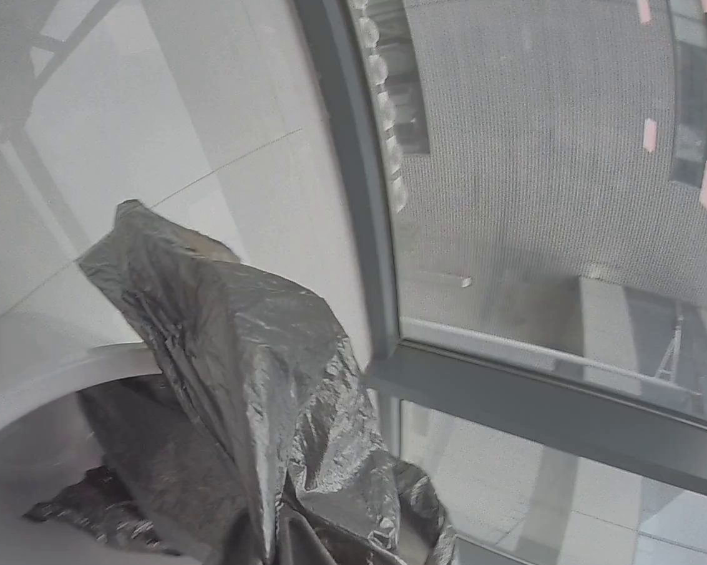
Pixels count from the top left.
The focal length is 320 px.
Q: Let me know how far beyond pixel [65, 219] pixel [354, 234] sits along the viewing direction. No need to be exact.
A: approx. 50 centimetres
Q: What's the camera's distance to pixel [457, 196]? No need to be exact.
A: approx. 68 centimetres
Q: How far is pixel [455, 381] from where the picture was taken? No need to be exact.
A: approx. 84 centimetres
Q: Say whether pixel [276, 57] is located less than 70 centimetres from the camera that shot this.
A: yes
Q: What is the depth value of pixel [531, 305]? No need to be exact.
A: approx. 75 centimetres
